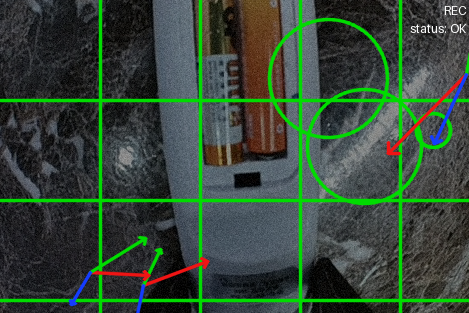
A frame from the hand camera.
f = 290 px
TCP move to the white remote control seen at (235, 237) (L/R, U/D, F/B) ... 0 cm left, 3 cm up, 1 cm back
